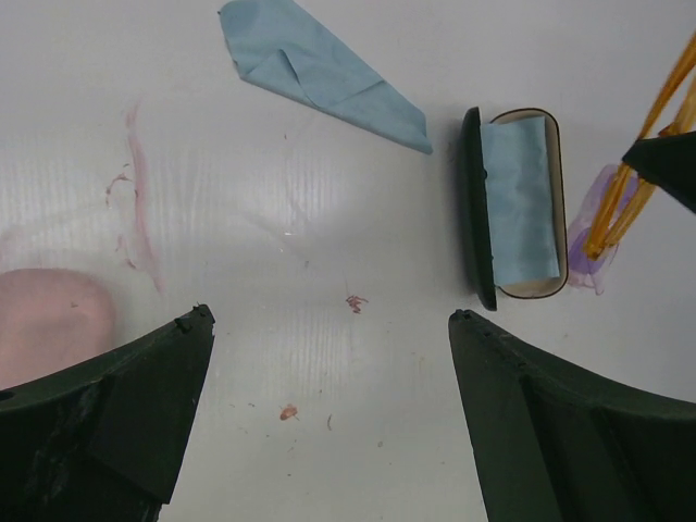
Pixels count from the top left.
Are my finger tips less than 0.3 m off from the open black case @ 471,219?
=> Yes.
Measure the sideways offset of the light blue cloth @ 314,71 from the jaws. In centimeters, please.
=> 1.8 cm to the left.
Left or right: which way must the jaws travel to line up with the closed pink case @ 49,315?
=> Left.
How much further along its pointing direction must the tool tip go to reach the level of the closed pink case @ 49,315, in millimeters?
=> 35 mm.
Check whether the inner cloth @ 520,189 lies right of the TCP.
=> Yes.
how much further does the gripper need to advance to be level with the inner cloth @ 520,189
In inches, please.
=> 8.0 in.
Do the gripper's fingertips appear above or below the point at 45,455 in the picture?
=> Above.
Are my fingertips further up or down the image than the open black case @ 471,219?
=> Down.
